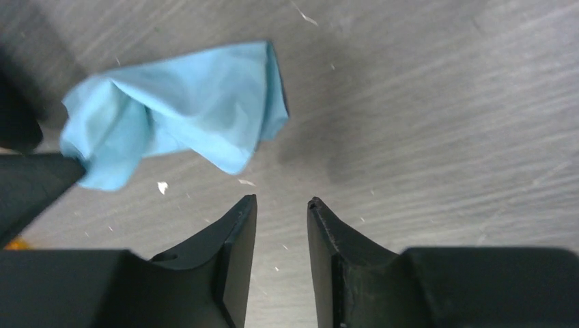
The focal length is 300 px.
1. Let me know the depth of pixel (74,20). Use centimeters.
15.9 cm.
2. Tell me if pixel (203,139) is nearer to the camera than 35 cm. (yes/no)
Yes.
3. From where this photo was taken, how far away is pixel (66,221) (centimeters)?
25.7 cm.
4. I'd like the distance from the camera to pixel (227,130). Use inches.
5.6 in.
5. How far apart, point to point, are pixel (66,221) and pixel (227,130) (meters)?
0.212 m.
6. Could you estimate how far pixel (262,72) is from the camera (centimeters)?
13.8 cm.
